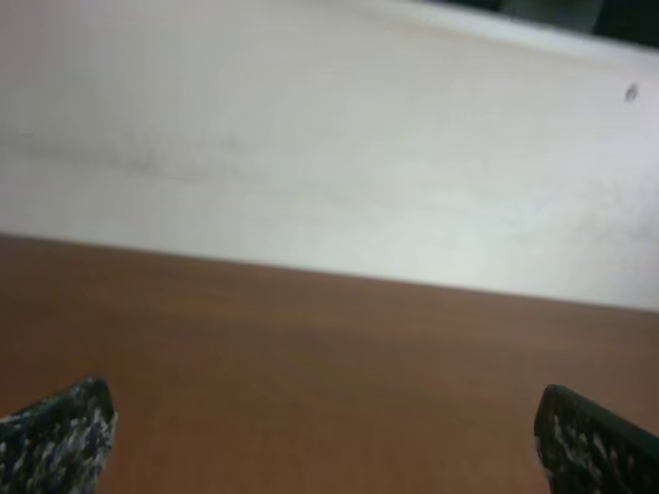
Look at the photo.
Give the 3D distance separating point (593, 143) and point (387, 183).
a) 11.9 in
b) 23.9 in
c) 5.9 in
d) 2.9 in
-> a
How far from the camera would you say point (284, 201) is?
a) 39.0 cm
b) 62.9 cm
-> b
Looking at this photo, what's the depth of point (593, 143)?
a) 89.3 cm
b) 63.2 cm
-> b
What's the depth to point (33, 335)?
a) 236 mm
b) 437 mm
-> b
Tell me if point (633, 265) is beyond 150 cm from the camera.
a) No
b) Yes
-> a
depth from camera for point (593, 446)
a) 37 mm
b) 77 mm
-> b
